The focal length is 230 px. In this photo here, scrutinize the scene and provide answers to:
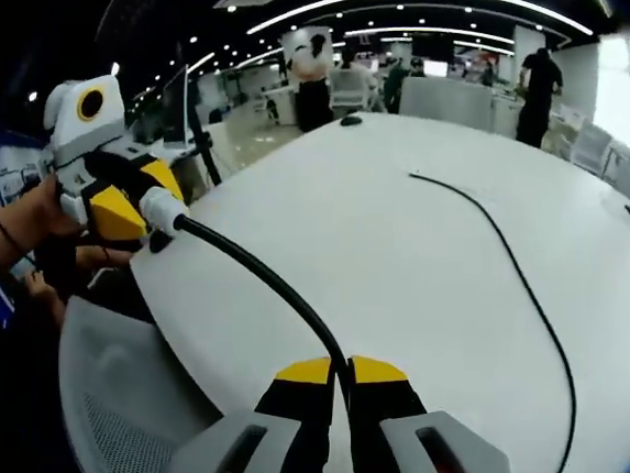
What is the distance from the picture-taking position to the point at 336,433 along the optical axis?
0.546 ft

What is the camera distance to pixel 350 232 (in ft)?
1.278

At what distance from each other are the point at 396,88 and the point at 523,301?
259.2 cm

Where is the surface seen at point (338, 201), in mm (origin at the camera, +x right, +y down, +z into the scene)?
(46, -70, 465)

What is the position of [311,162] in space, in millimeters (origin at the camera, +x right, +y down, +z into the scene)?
(-11, -215, 649)

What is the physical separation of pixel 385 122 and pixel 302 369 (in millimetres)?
1030

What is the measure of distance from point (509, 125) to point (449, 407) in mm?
3476

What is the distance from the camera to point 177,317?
0.314 m

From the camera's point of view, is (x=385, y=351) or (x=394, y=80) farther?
(x=394, y=80)

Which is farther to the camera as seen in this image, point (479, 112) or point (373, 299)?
point (479, 112)

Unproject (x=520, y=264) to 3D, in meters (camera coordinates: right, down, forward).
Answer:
(0.323, 0.041, 0.258)

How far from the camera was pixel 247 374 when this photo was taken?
23.3 centimetres

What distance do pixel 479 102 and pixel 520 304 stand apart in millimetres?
999

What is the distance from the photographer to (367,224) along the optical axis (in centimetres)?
39.7

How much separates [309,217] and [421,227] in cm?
20.7

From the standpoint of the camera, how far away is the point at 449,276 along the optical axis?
0.923ft

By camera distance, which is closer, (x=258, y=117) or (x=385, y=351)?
(x=385, y=351)

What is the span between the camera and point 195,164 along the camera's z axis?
6.198 feet

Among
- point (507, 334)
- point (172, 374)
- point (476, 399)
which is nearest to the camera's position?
point (476, 399)

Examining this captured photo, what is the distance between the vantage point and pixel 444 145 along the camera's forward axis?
634 mm

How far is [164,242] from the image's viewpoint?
0.471m

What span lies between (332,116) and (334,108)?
215mm

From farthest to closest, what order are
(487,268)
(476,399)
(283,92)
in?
(283,92), (487,268), (476,399)
